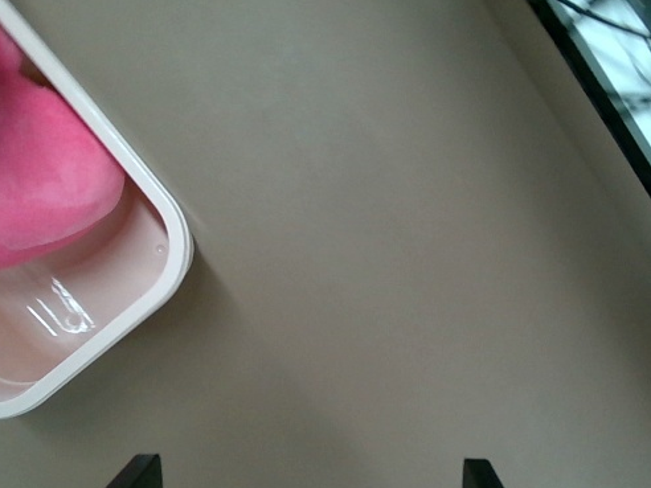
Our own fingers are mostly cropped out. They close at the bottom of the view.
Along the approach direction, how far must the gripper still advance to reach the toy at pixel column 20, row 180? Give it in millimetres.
254 millimetres along the approach axis.
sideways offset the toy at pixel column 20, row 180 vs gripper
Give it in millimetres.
Around 248 millimetres left.
